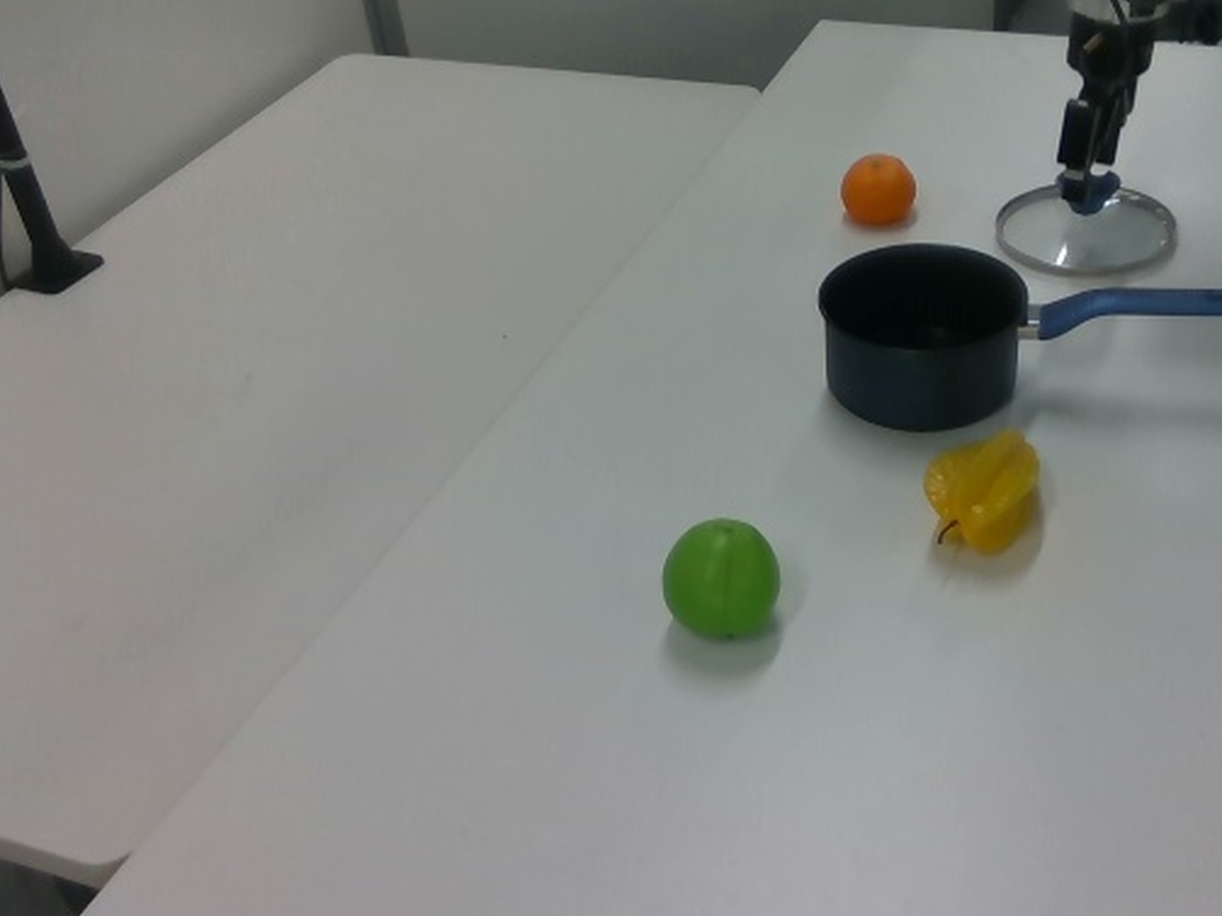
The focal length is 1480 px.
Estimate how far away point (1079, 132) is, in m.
1.31
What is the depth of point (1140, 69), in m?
1.31
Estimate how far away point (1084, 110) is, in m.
1.30
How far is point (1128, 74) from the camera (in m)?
1.31
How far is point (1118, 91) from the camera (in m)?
1.35
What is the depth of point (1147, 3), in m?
1.16
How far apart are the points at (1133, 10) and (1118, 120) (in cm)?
14.9
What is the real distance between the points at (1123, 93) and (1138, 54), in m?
0.06
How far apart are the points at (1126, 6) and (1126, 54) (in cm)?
4.7
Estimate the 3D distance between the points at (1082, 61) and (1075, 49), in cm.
1.4
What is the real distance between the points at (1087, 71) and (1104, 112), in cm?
4.2
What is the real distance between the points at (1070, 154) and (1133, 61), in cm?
9.5
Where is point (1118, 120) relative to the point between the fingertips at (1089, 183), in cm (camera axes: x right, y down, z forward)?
2.5, -5.8, -1.1
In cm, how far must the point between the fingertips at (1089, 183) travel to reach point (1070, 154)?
8.1
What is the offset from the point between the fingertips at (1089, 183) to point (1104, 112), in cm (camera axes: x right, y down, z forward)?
-0.5, -5.1, -7.6
